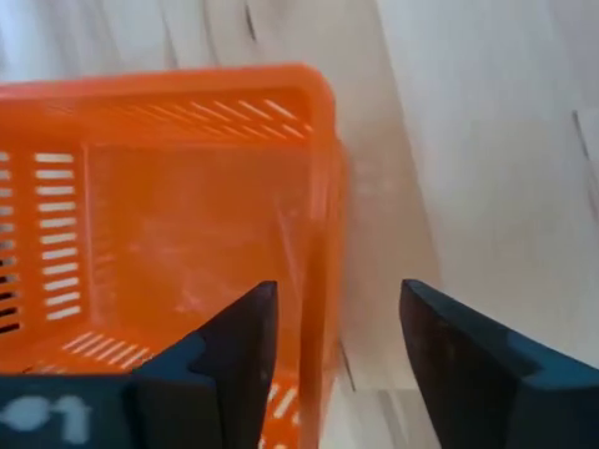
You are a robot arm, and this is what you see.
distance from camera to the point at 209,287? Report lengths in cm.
15.7 centimeters, roughly.
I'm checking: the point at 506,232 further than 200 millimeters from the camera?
no
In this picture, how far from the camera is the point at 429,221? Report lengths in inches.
I'd say 5.1 inches.
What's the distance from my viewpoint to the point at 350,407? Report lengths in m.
It's about 0.149 meters away.
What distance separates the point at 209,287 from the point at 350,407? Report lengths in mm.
Just about 70 millimeters.
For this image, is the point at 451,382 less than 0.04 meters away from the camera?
no
